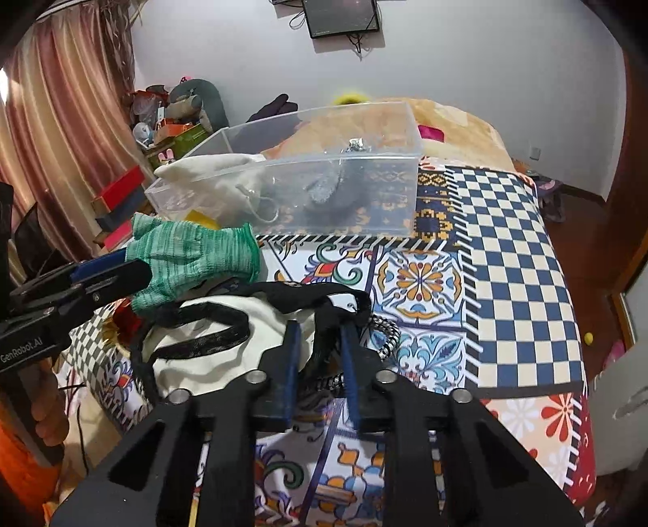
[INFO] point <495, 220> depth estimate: 17.7 centimeters
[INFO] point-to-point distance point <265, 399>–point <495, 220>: 22.1 centimeters
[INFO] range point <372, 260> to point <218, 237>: 11.4 centimeters
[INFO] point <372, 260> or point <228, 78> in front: Point <372, 260>
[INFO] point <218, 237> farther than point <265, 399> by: 10.4 centimeters
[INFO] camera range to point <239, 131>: 29.4 centimeters
